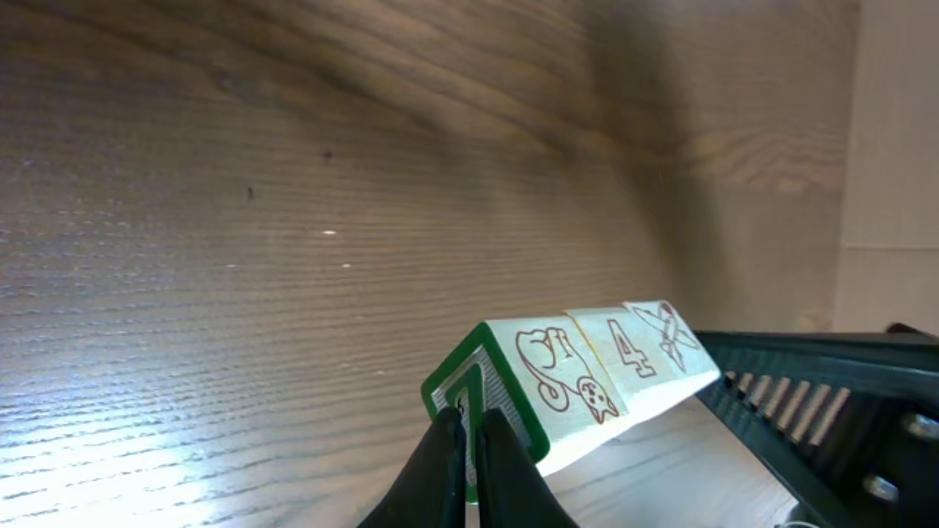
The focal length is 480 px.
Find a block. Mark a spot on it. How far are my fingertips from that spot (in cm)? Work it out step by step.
Where the fingertips would meet: pixel (468, 433), depth ≈ 9.5 cm
Block: pixel (584, 371), depth ≈ 10.7 cm
Forward = object depth - fingertip depth = 10.7 - 9.5 = 1.2 cm
Right of the fingertips ≈ 2.6 cm
Down from the fingertips ≈ -1.0 cm
Total distance = √(forward² + right² + down²) = √(1.2² + 2.6² + (-1.0)²) = 3.0 cm
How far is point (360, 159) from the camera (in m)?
0.227
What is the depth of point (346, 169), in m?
0.223
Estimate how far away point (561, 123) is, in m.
0.311
